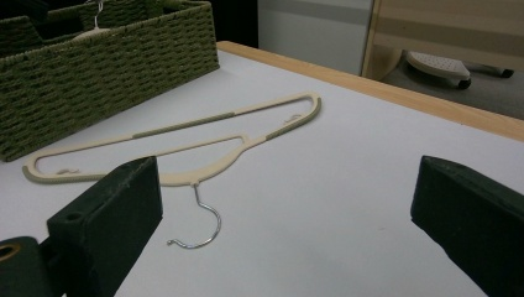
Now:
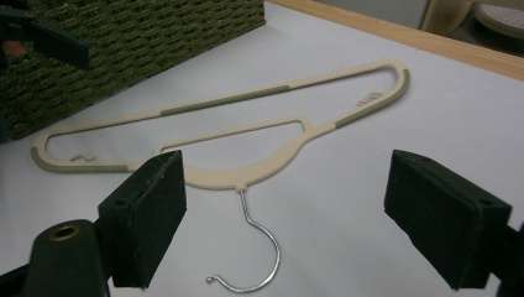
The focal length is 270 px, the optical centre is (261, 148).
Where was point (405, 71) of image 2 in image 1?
[319, 98]
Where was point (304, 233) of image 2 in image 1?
[238, 208]
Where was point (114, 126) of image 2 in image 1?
[93, 148]
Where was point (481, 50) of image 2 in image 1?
[378, 84]
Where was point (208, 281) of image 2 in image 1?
[168, 243]
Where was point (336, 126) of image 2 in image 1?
[267, 139]
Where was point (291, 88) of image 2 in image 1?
[235, 114]
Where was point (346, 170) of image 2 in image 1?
[271, 166]
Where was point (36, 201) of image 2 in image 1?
[29, 204]
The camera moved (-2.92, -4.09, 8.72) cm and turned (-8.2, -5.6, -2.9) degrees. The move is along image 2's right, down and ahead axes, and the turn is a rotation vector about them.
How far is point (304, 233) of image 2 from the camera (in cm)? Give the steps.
Same point in image 1: (238, 208)
Lens distortion: small
With the camera's turn undone = (238, 208) rotated by (8.2, 5.6, 2.9) degrees = (263, 168)
Shift in y = 168 - 233 = -65 px
Pixels from centre = 168 - 148 = 20 px
Depth = (focal length * move down - pixels from centre * move ahead) / shift = (270 * (-4.09) - 20 * 8.72) / (-65) = (-1104.3 - 174.4) / (-65) = -1278.7 / (-65) = 19.7 cm
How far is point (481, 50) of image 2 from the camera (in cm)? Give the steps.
Same point in image 1: (378, 84)
Lens distortion: small
With the camera's turn undone = (378, 84) rotated by (8.2, 5.6, 2.9) degrees = (422, 44)
Shift in x = 422 - 481 = -59 px
Pixels from centre = 422 - 261 = 161 px
Depth = (focal length * move right - pixels from centre * move ahead) / shift = (270 * (-2.92) - 161 * 8.72) / (-59) = (-788.4 - 1403.92) / (-59) = -2192.32 / (-59) = 37.2 cm
